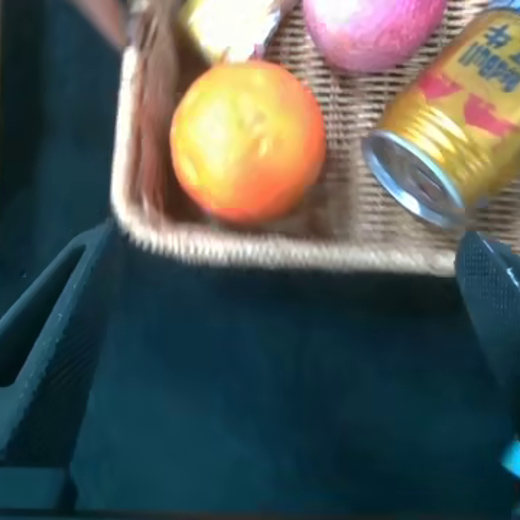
right or left: where does the can at (461,135) have to go to get to the round orange fruit at (249,120)?

Left

Would a 4 centimeters gap between the fingers be too small for the round orange fruit at (249,120)?

Yes

